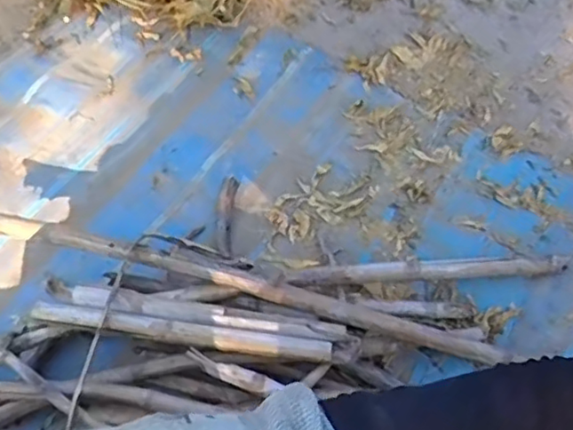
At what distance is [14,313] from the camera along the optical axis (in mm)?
853

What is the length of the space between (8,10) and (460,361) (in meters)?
1.062

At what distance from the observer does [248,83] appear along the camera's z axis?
43.95 inches

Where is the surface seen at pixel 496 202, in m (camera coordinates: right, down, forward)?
(0.339, -0.021, 0.980)

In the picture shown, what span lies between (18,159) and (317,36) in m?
0.605

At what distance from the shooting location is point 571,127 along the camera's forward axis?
1.076 m

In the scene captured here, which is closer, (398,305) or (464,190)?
(398,305)

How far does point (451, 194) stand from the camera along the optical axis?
99.0 cm

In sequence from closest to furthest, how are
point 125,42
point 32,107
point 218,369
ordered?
point 218,369
point 32,107
point 125,42

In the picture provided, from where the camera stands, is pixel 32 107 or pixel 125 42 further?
pixel 125 42

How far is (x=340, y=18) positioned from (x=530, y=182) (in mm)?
519

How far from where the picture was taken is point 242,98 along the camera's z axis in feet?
3.598

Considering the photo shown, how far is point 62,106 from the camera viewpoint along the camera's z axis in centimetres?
106.9

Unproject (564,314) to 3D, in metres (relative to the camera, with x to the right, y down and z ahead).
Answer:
(0.390, 0.140, 0.846)

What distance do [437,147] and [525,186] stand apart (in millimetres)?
158

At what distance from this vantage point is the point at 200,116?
106.1 centimetres

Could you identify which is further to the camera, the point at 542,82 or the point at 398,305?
the point at 542,82

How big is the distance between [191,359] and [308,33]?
0.752 metres

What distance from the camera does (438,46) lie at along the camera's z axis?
1192 millimetres

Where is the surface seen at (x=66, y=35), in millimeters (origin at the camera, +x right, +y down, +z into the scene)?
(-406, -331, 1160)

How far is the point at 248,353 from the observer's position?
0.728 m

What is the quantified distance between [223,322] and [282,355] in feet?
0.269

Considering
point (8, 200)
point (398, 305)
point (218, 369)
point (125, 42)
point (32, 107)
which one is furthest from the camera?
point (125, 42)
